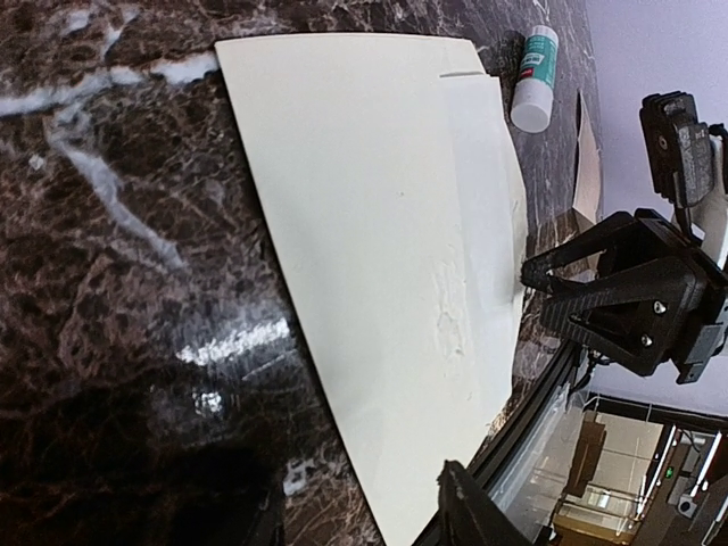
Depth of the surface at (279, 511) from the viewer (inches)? 3.4 in.
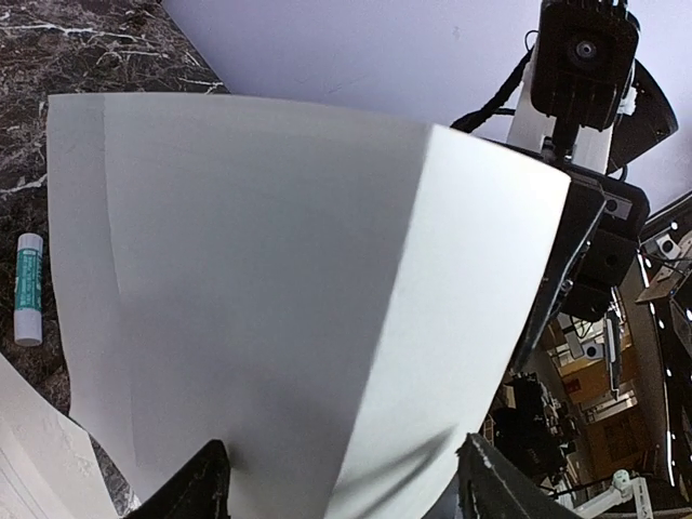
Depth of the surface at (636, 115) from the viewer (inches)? 6.1 in.
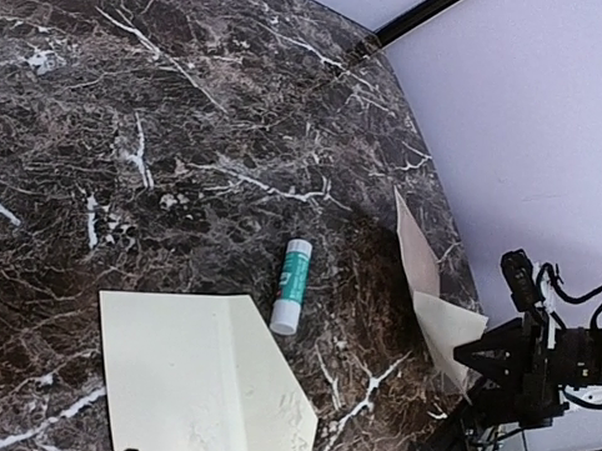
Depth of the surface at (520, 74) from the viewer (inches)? 29.6 in.
